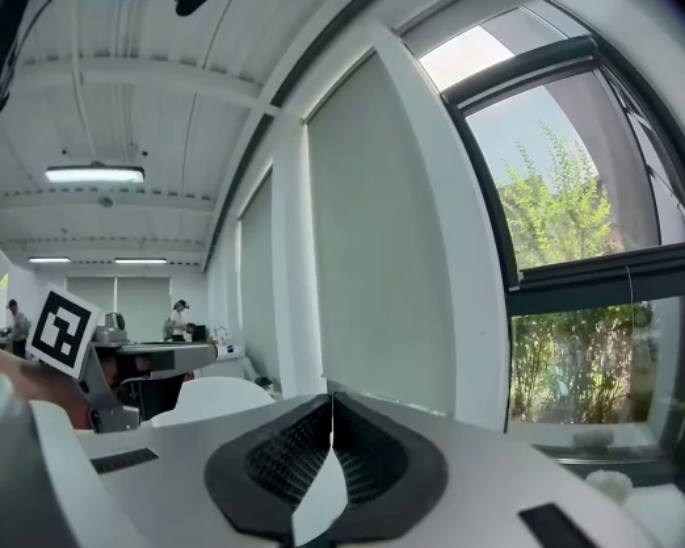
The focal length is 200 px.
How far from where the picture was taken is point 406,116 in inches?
29.46

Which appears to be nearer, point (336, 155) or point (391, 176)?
point (391, 176)

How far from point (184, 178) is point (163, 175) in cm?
27.6

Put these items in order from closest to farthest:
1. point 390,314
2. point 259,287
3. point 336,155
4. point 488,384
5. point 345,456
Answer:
point 345,456
point 488,384
point 390,314
point 336,155
point 259,287

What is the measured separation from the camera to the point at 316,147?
1.261 meters

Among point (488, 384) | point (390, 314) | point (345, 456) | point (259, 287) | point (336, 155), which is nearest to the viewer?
point (345, 456)

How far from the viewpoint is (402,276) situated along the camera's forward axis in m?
0.745

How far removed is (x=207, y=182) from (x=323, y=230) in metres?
2.197

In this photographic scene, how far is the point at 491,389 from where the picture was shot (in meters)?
0.386

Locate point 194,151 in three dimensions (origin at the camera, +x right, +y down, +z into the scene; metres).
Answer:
(-1.601, -1.403, 1.706)

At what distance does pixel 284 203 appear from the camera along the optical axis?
117.2 cm

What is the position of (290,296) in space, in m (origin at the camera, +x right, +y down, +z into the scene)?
(-0.286, 0.122, 1.064)

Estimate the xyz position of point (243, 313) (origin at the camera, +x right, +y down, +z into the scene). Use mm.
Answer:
(-1279, 497, 2342)

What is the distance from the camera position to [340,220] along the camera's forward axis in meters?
1.029

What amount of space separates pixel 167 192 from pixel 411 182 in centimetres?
311.2

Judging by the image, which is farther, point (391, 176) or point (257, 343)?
point (257, 343)

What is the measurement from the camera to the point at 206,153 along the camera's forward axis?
1.780 meters

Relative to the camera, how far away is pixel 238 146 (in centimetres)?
165.7

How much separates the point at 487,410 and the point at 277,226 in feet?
4.300

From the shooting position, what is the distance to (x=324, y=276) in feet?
3.615

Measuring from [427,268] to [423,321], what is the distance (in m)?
0.184

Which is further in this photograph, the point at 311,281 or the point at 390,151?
the point at 311,281

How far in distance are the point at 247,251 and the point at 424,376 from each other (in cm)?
230.7
